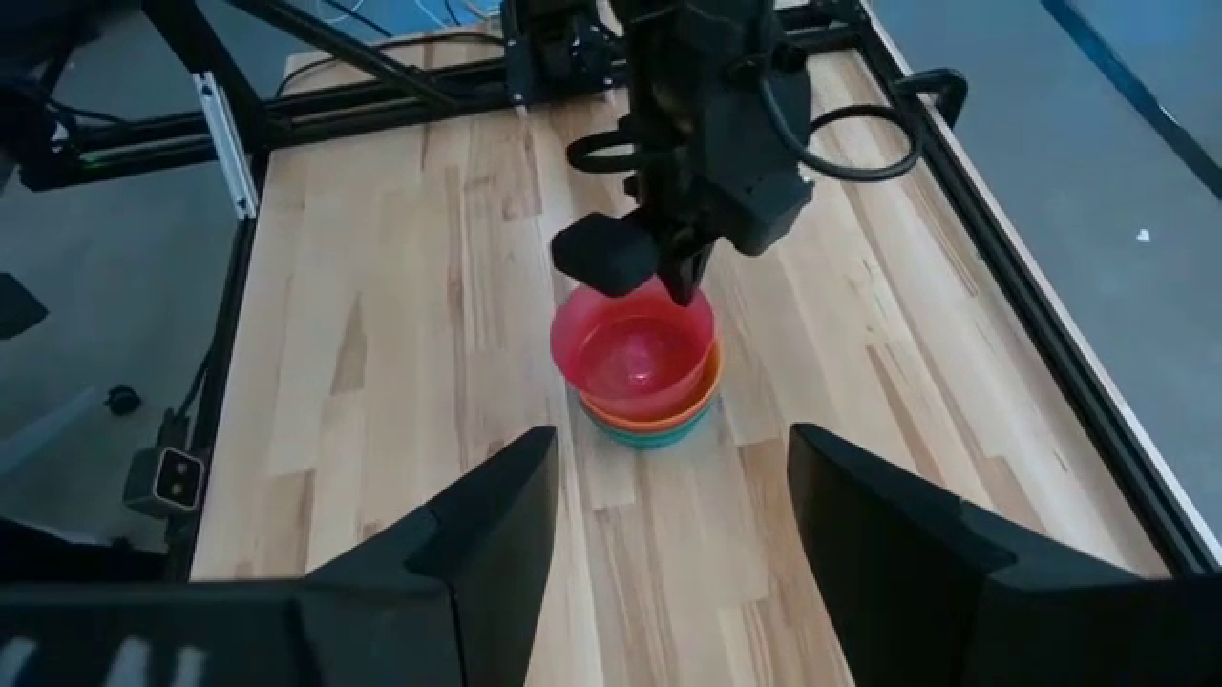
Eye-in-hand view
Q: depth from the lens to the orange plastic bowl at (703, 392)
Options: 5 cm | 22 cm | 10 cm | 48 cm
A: 48 cm
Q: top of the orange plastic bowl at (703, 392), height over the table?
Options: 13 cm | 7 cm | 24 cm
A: 7 cm
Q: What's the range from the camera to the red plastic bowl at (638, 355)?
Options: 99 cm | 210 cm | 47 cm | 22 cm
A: 47 cm
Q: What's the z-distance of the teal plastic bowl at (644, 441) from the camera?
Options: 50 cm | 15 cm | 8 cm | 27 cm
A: 50 cm
